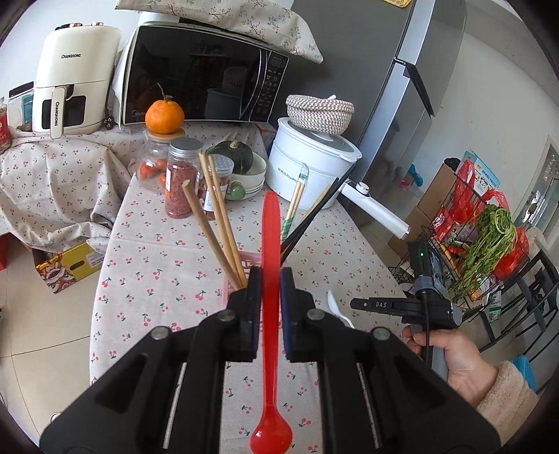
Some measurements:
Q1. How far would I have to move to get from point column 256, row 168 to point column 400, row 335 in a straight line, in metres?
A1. Around 0.490 m, point to point.

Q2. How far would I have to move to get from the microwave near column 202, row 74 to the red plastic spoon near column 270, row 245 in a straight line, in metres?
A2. Around 0.504 m, point to point.

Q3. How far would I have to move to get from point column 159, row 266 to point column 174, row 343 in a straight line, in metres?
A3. Around 0.273 m, point to point.

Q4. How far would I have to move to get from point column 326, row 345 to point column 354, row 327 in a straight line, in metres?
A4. Around 0.320 m, point to point.

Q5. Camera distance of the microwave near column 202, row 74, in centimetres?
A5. Depth: 42.1 cm.

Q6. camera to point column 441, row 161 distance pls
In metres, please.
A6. Close to 1.944 m.

